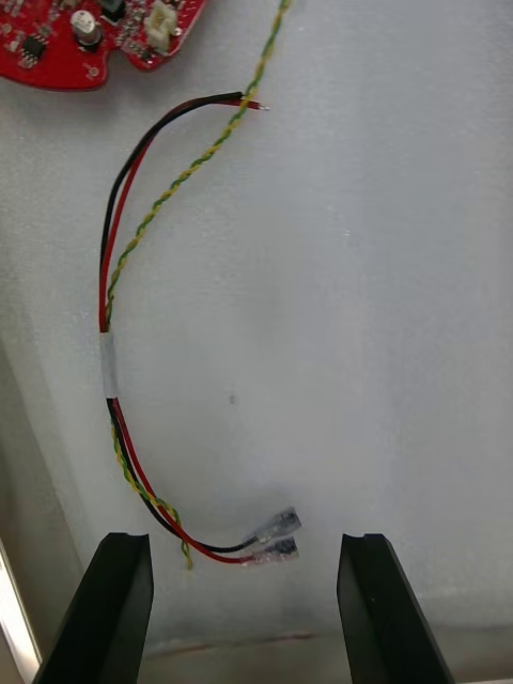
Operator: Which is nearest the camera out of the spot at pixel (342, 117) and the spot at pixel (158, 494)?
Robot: the spot at pixel (342, 117)
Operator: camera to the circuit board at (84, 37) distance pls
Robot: ~110 mm
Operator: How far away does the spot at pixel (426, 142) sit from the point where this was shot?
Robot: ~128 mm
